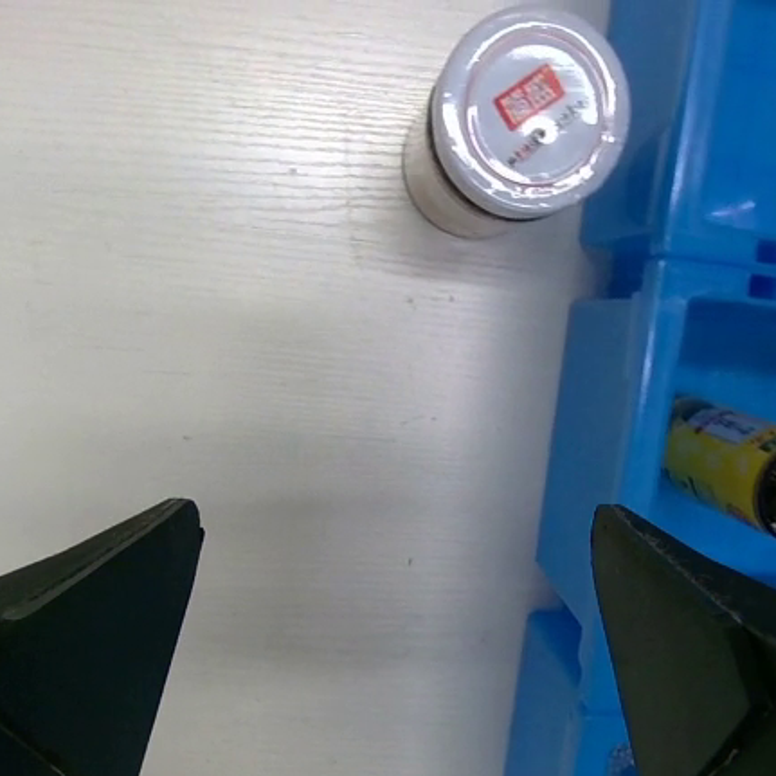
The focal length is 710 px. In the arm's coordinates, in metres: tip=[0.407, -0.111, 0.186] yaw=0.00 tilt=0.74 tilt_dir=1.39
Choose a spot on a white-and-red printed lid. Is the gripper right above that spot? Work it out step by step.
White-and-red printed lid: at (532, 94)
Spot straight below the gripper: (344, 414)
Offset right in the image: about 0.052 m
Offset up in the image: about 0.110 m
Image right, in the arm's axes = (cos(yaw), sin(yaw)) = (cos(0.00), sin(0.00)) = (1.000, 0.000)
Image up, in the arm's axes = (-sin(yaw), cos(yaw)) = (0.000, 1.000)
Move = offset right * image right + offset up * image up = 0.052 * (1.000, 0.000) + 0.110 * (0.000, 1.000) = (0.052, 0.110) m
Target = tip + move = (0.407, -0.111) + (0.052, 0.110) = (0.459, -0.001) m
Length of the move = sqrt(0.052^2 + 0.110^2) = 0.122 m
Lined up (within 0.02 m)? 0.122 >= 0.02, so no
